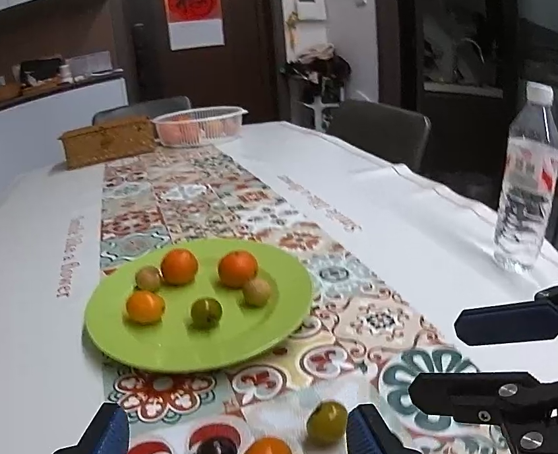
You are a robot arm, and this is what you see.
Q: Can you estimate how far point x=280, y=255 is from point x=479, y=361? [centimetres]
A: around 23 centimetres
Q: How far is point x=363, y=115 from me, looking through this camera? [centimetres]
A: around 99 centimetres
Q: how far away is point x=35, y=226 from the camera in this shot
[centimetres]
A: around 64 centimetres
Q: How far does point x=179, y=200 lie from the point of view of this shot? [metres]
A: around 0.67 metres
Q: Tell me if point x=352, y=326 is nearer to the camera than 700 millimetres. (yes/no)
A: yes
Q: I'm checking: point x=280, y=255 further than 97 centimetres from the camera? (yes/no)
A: no
